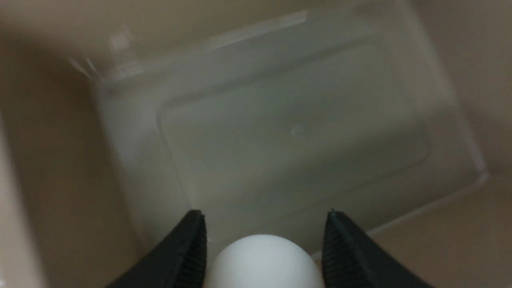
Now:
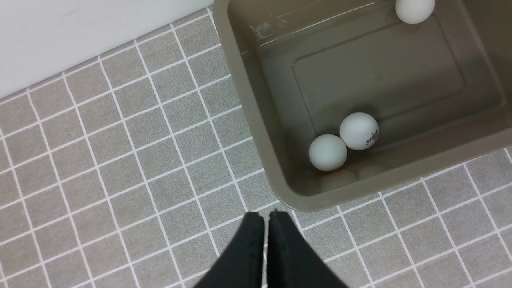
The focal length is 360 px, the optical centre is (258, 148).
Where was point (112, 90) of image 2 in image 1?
out of view
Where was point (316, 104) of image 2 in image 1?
[200, 185]
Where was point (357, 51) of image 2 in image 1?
[269, 95]
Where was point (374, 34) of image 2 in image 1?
[295, 66]
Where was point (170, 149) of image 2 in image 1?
out of view
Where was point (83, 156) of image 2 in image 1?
out of view
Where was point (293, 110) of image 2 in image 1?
[159, 196]
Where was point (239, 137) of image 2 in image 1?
hidden
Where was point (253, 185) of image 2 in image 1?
out of view
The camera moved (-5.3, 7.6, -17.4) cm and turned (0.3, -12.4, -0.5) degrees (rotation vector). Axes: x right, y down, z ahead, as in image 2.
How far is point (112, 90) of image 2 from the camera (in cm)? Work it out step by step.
In image 1: out of view, so can't triangulate
Depth ≈ 43.5 cm
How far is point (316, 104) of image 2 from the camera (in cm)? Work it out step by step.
In image 1: (200, 185)
Lens distortion: small
Corrected for the turn = (200, 185) rotated by (-0.3, 12.4, 0.5) degrees = (278, 186)
Disparity in y = 186 - 104 = 82 px
Pixels from centre = 186 - 148 = 38 px
Depth = (focal length * move down - pixels from centre * move ahead) / disparity = (360 * 7.6 - 38 * (-17.4)) / 82 = (2736 - (-661.2)) / 82 = 3397.2 / 82 = 41.4 cm
